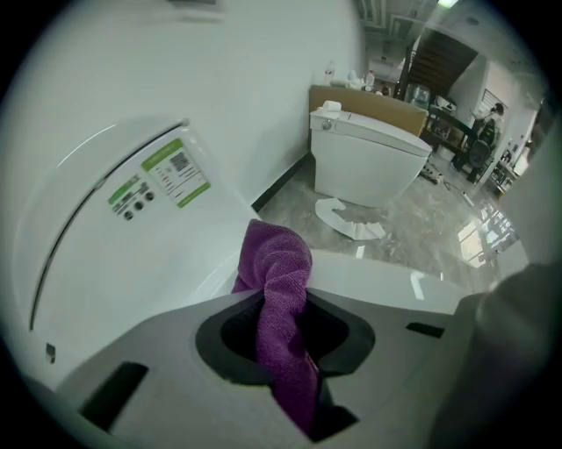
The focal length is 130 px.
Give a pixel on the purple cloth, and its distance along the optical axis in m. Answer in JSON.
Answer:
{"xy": [279, 264], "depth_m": 0.104}

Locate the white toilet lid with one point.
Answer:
(131, 272)

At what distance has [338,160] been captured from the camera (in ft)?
2.155

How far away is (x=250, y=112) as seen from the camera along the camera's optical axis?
488 millimetres

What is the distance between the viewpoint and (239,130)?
494 mm

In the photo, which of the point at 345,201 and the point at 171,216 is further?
the point at 345,201

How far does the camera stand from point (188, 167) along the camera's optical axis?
0.133 m

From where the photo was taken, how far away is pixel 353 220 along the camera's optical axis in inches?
29.39

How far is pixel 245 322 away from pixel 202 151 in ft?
0.599

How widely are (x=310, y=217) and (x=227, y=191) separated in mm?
657

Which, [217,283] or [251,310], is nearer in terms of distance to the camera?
[251,310]

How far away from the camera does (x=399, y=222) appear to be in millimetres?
706

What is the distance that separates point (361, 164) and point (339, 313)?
0.763 m

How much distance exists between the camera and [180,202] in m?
0.143

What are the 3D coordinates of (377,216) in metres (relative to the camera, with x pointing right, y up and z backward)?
(0.623, 0.054, -0.751)

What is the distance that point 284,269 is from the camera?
0.100 meters

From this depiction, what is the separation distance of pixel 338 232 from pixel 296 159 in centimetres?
65.7

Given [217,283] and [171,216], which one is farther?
[217,283]

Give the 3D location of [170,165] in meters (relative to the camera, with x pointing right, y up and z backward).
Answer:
(-0.123, 0.067, -0.117)
